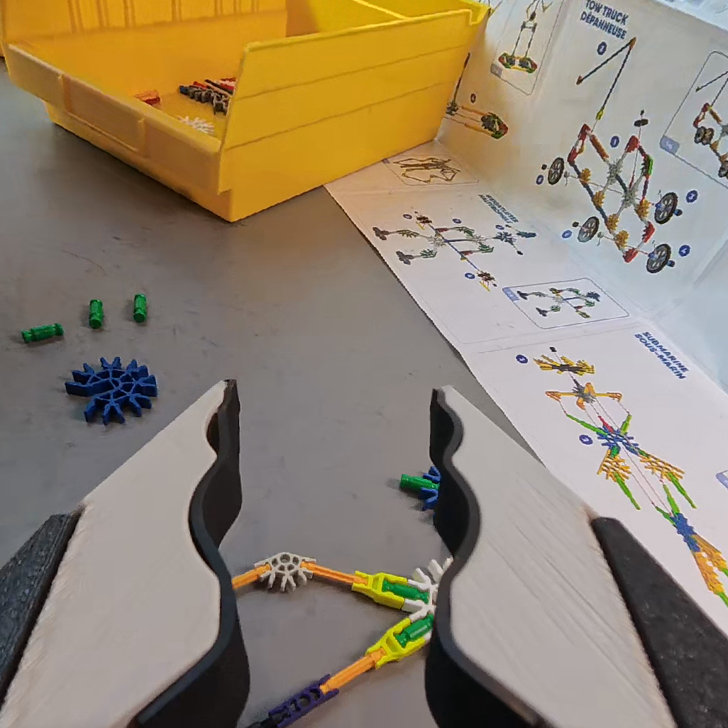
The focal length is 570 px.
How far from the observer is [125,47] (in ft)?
1.575

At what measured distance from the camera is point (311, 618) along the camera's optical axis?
0.188 meters

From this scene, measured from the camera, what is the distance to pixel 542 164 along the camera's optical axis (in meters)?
0.472

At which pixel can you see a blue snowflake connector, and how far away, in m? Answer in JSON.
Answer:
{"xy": [113, 389], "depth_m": 0.246}

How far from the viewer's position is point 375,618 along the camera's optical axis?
193 mm

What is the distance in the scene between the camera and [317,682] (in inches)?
6.58

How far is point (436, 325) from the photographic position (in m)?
0.342

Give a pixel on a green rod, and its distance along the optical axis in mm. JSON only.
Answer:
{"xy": [421, 484], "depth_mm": 238}

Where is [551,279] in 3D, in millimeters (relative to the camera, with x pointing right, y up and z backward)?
(126, 52, -410)

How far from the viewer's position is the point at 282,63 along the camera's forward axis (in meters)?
0.341

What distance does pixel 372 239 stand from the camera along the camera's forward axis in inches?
15.94

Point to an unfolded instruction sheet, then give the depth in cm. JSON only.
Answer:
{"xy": [727, 250], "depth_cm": 35.9}

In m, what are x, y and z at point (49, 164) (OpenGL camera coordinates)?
(-0.214, 0.129, -0.402)
